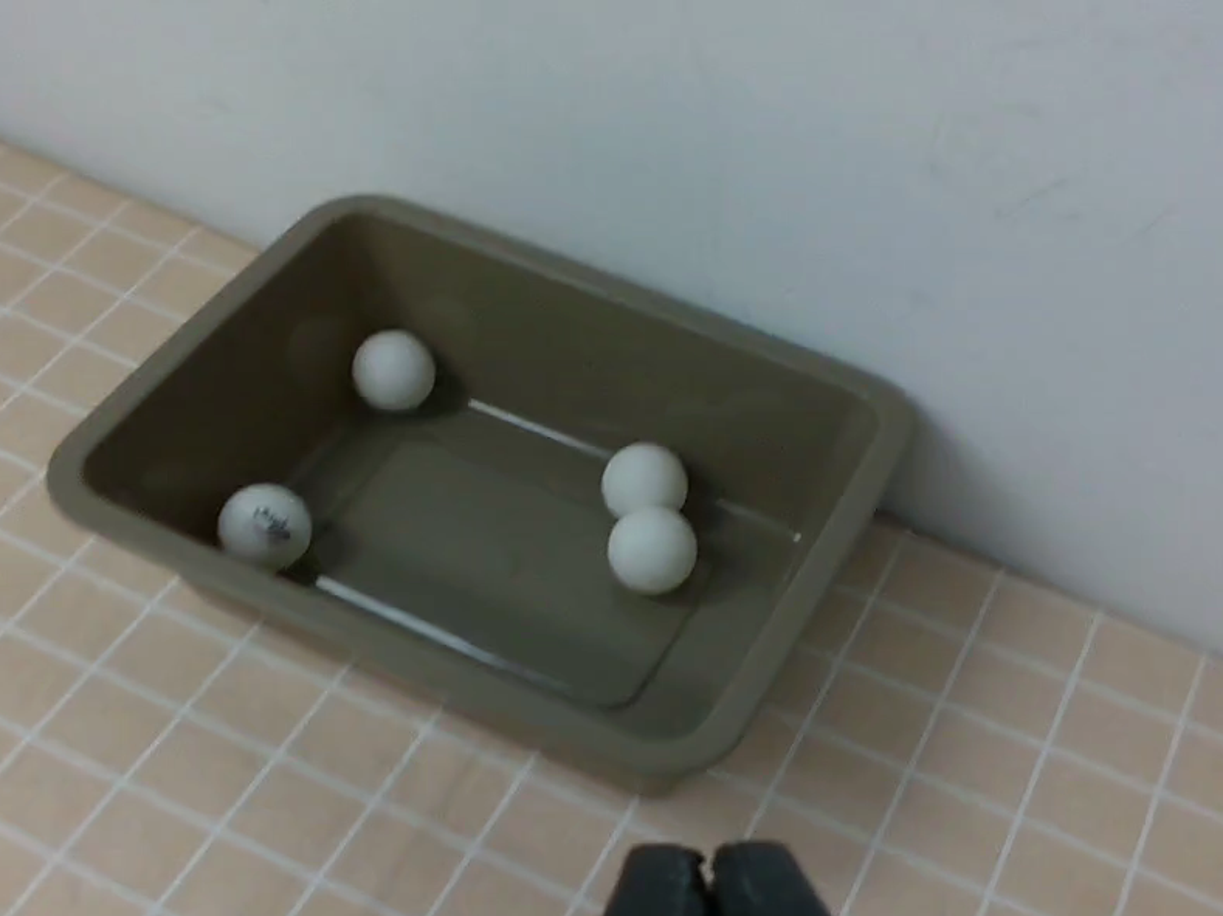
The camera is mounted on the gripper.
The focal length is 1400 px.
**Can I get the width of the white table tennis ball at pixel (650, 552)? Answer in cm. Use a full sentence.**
To grasp the white table tennis ball at pixel (650, 552), the gripper must open about 3.9 cm.

